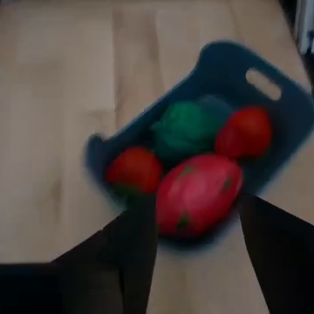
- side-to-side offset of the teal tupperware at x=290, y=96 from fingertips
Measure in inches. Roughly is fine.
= 3 to the right
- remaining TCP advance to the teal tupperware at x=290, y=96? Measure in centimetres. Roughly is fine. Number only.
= 11
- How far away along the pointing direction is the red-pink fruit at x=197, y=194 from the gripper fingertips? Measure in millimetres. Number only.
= 61
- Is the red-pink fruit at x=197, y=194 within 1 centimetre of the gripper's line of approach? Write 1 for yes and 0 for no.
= 0
